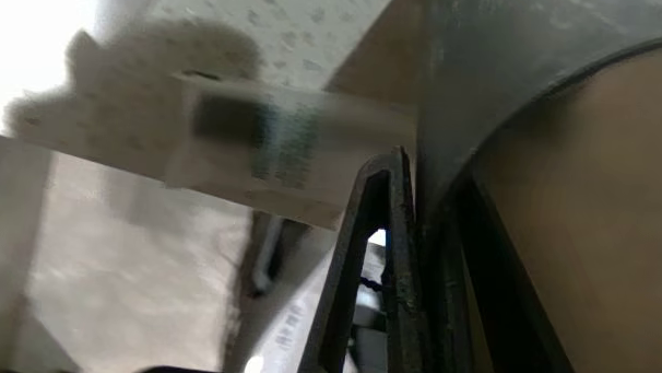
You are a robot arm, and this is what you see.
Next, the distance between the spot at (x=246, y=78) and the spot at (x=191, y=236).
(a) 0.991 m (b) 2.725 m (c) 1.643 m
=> (a)
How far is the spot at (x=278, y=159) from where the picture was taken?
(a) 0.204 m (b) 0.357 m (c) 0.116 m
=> (a)
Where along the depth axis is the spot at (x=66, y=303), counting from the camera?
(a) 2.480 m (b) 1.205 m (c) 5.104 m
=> (b)
